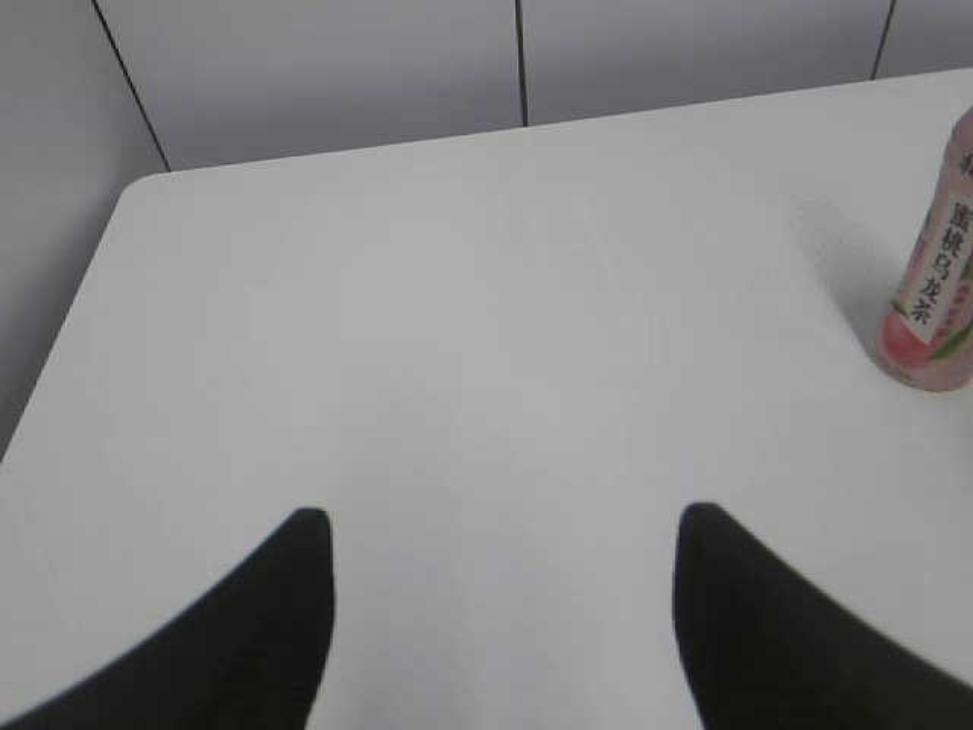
does the gripper need to shift right to line up with the bottle
Return a boolean.
true
Need depth of the bottle from the camera. I need it in centimetres. A rough figure will do. Answer in a sentence.
From the lens, the bottle is about 43 cm away.
